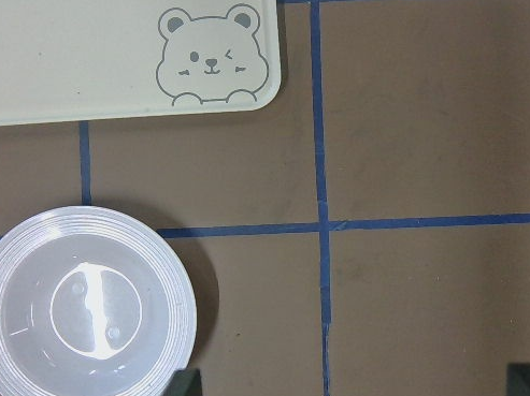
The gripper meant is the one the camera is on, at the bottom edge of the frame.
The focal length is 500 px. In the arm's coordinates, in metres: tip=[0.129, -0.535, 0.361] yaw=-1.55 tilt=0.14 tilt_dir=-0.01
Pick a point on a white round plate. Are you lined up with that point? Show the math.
White round plate: at (83, 312)
Spot straight below the gripper: (326, 267)
Error right in the picture ~ -0.254 m
Error up in the picture ~ -0.042 m
Picture right, in the arm's axes = (cos(yaw), sin(yaw)) = (cos(-1.55), sin(-1.55)) = (0.021, -1.000)
Picture up, in the arm's axes = (-sin(yaw), cos(yaw)) = (1.000, 0.021)
Move = error right * picture right + error up * picture up = -0.254 * (0.021, -1.000) + (-0.042) * (1.000, 0.021) = (-0.047, 0.253) m
Target = tip + move = (0.129, -0.535) + (-0.047, 0.253) = (0.082, -0.282) m
Length of the move = sqrt((-0.047)**2 + 0.253**2) = 0.257 m
Lined up (within 0.02 m)? 0.257 >= 0.02, so no
